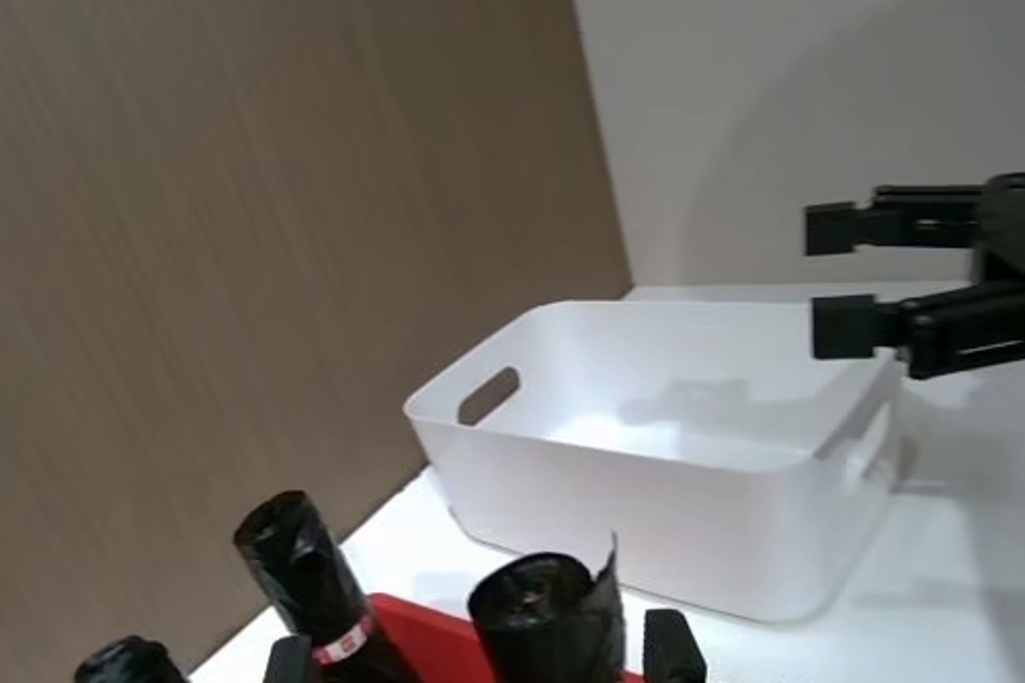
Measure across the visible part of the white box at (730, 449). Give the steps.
Real size ~ 31.7 cm
Edges: (442, 375), (889, 490)
Apparent size = sqrt((889 - 442)**2 + (490 - 375)**2) = 462 px
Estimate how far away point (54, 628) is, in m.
0.505
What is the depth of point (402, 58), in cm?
68.0
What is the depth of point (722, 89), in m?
0.797
